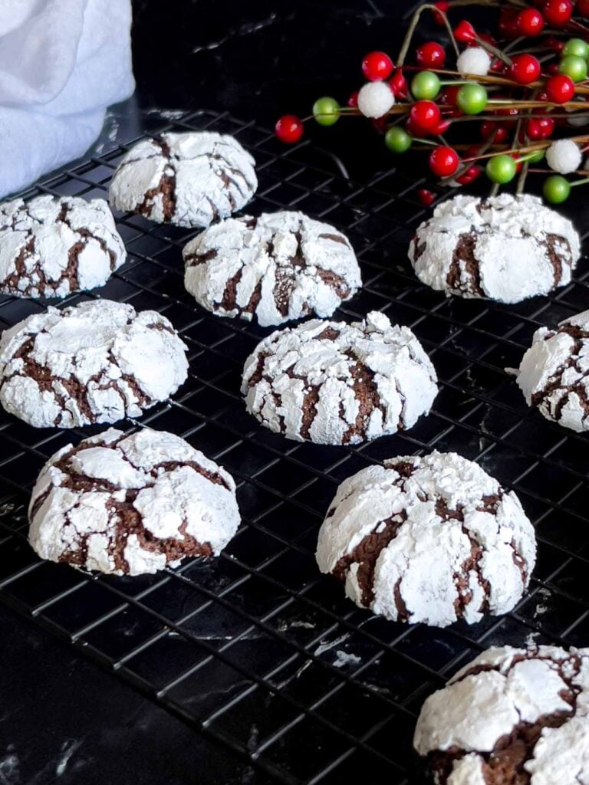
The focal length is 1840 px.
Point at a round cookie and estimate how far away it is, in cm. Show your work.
Position in the image: (428, 540)
Opposite edges: (321, 526), (534, 557)
Size in the image = √((534 - 321)² + (557 - 526)²) = 215 px
Physical size ≈ 5.1 cm
Depth = focal length × physical size / size in the image = 1840 × 5.1 / 215 = 43.6 cm
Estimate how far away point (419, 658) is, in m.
0.425
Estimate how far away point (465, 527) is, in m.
0.433
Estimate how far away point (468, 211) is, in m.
0.553
